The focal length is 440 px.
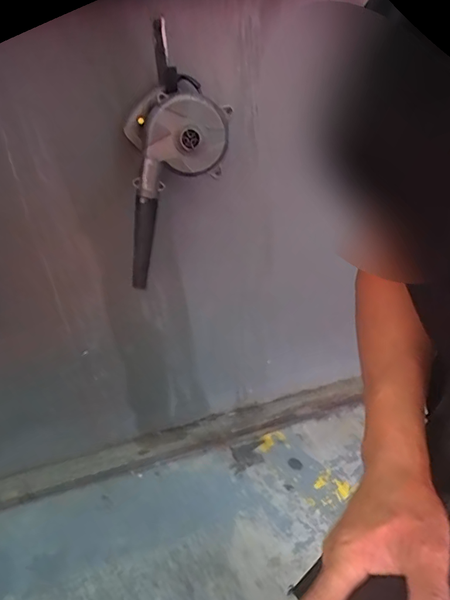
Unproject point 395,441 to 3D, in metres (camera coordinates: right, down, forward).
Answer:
(0.134, 0.111, 0.345)

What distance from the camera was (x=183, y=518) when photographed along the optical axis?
56.72 inches

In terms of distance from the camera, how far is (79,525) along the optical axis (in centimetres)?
141.8

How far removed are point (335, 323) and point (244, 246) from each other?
55.6 centimetres

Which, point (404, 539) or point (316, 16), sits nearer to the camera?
point (404, 539)

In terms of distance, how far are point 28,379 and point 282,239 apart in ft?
2.868

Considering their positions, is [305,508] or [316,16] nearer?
[316,16]

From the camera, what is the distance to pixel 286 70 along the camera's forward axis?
0.974m

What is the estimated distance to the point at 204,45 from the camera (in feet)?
2.844

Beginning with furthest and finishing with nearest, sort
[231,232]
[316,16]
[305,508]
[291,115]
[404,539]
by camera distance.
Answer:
[305,508] → [231,232] → [291,115] → [316,16] → [404,539]

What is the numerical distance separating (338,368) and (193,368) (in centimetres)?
57.8

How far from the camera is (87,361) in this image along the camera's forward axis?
1.314 meters

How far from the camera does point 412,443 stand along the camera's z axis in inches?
13.46

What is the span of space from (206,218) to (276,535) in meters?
0.989

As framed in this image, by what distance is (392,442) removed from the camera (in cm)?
34.7

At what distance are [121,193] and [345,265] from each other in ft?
2.694

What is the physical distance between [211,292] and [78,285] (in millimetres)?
388

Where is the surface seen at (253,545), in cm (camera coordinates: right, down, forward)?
(8.7, 75.7, 136.0)

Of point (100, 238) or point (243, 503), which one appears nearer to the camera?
point (100, 238)

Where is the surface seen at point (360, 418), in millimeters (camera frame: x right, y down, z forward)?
(505, 441, 1650)

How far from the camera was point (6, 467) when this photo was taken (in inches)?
57.27

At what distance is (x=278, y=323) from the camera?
156.7 centimetres

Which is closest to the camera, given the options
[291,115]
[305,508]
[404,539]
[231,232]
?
[404,539]
